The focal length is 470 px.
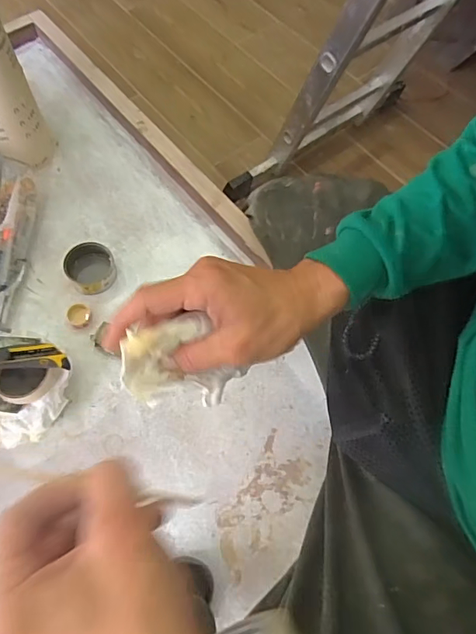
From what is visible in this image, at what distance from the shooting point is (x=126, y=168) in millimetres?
925

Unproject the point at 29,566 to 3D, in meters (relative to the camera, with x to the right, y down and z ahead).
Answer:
(-0.090, 0.107, 0.204)

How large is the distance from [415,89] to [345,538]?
5.016 ft

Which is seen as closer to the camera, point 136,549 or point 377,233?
point 136,549

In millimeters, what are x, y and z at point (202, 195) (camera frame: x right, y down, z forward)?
(-69, -230, 874)

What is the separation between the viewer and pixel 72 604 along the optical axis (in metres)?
0.185

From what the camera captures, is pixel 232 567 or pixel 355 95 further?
pixel 355 95

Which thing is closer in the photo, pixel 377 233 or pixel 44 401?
pixel 377 233

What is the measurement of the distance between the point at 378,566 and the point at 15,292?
2.305ft

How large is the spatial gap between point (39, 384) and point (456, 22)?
66.20 inches

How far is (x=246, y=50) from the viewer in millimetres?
1604

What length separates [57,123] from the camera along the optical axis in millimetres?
955

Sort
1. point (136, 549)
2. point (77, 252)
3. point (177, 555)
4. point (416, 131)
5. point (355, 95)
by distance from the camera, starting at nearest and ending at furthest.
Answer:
point (136, 549)
point (177, 555)
point (77, 252)
point (355, 95)
point (416, 131)

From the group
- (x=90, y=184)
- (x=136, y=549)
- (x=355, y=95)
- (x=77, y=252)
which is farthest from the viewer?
(x=355, y=95)

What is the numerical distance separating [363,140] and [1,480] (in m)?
1.298

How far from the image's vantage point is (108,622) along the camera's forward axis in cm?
18.5

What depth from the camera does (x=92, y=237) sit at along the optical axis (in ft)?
2.788

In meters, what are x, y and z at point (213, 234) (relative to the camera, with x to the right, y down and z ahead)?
(-0.046, -0.153, 0.861)

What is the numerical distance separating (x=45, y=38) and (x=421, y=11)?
0.842 m

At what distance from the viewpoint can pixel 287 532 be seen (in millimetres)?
687

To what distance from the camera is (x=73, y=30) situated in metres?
1.592

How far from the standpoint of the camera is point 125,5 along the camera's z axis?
65.83 inches

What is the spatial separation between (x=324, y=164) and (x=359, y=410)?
3.697 feet
